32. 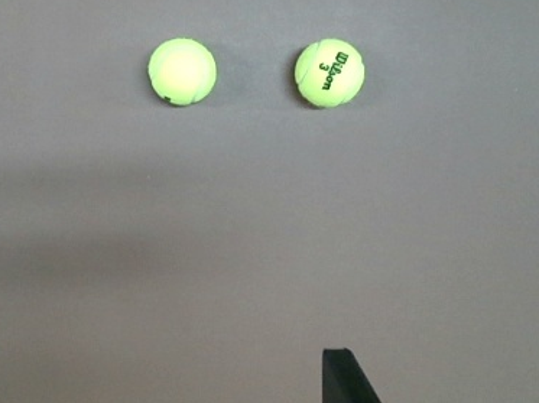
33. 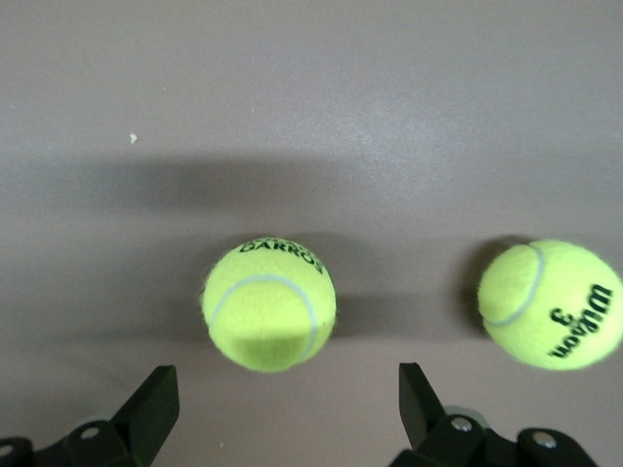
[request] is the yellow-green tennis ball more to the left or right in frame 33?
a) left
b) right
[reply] b
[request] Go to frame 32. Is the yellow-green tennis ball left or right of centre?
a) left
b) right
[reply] a
